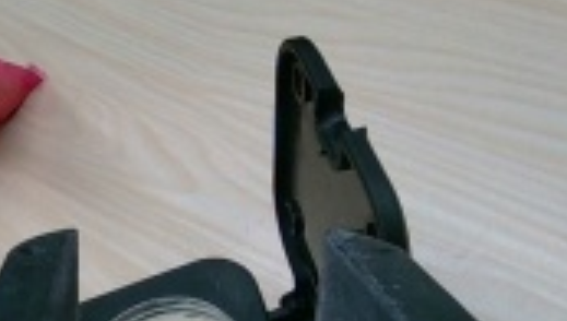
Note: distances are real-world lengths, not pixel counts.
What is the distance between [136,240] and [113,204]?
30 mm

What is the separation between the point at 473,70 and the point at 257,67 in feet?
0.366

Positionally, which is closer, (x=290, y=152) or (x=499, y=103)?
(x=290, y=152)

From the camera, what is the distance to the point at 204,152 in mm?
376

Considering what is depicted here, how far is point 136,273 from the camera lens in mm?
333

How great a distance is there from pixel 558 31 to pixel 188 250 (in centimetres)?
20.6

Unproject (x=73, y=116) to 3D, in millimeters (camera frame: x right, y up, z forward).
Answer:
(-126, 27, 421)

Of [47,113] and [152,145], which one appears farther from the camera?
[47,113]

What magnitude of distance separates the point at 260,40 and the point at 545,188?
179 mm

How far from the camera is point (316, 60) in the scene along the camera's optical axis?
0.526 ft

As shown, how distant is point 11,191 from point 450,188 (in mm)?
233

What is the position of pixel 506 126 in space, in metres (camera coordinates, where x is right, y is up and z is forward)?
(0.097, 0.014, 0.348)

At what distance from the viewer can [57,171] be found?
391 millimetres

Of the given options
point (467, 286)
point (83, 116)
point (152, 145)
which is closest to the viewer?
point (467, 286)

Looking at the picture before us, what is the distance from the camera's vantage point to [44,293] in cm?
8.0

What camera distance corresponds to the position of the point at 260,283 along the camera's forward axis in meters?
0.317

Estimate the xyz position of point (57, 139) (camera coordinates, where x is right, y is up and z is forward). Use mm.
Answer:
(-134, 13, 410)

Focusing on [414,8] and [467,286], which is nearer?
[467,286]

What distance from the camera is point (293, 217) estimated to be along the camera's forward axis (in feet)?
0.676

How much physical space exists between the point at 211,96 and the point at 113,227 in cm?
9.6

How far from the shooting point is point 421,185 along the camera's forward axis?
335 mm

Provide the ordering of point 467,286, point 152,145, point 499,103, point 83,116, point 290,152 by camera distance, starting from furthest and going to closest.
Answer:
point 83,116, point 152,145, point 499,103, point 467,286, point 290,152

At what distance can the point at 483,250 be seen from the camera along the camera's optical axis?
12.10 inches
